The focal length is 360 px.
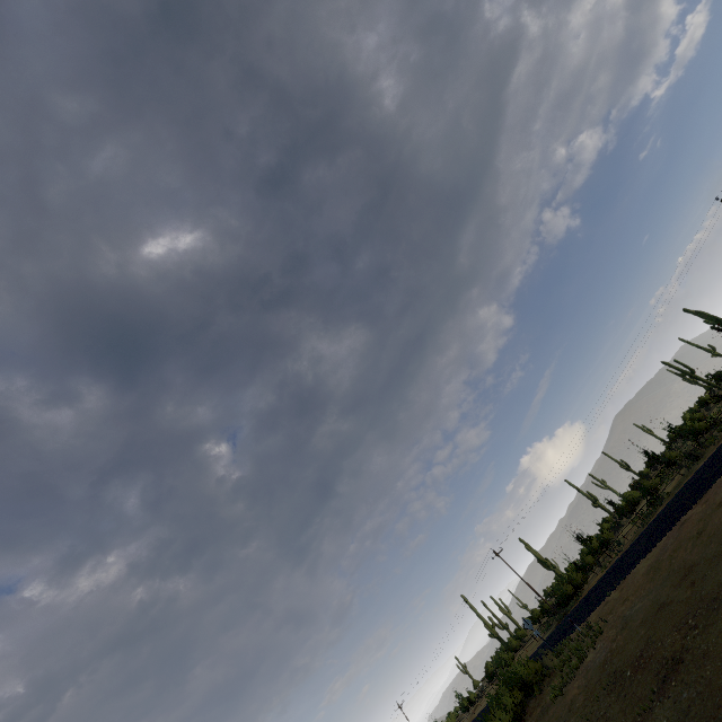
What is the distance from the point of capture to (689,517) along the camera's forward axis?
18.0m

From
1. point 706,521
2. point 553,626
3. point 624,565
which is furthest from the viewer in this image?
point 553,626

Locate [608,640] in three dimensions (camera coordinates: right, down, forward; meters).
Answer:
(11.23, 12.67, 16.38)

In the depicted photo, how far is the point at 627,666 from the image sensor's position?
12.7m

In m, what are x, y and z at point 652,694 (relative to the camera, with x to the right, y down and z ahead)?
(8.05, 9.21, 9.97)

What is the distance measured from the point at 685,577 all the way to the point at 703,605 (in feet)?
11.6

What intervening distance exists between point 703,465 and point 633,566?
8.92 meters

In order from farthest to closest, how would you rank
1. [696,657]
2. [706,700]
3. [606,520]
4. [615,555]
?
[606,520]
[615,555]
[696,657]
[706,700]

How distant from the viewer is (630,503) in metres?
42.9

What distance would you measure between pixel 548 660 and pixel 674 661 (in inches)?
574

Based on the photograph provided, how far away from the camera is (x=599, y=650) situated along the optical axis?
16.5m

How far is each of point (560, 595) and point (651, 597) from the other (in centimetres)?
2557

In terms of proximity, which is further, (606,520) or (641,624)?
(606,520)

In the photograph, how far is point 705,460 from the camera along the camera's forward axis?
24.9 m

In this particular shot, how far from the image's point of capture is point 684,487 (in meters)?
24.6

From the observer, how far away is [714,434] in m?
28.5

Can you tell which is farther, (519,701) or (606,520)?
(606,520)

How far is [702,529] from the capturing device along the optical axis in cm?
1516

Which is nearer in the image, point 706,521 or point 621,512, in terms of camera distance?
point 706,521

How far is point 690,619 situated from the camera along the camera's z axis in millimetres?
10719

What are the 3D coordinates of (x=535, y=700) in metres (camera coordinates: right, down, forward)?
(9.70, 18.87, 20.09)

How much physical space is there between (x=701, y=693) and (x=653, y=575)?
11.1 m

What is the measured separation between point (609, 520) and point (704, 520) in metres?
56.1
